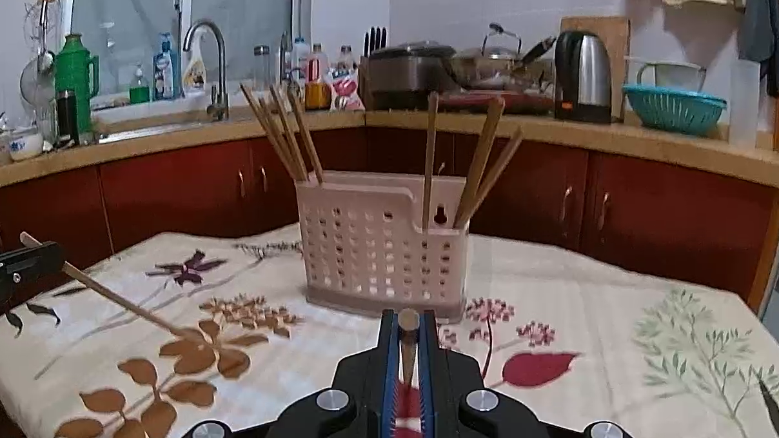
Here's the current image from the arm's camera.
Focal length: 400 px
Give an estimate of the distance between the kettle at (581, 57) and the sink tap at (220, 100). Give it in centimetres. 117.7cm.
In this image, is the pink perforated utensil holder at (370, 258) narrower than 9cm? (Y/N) N.
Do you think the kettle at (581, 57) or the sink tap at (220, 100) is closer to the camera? The kettle.
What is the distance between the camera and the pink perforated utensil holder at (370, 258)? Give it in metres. 0.414m.
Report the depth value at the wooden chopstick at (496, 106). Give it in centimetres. 30.7cm.
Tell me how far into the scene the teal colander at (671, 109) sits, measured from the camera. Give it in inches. 30.7in.
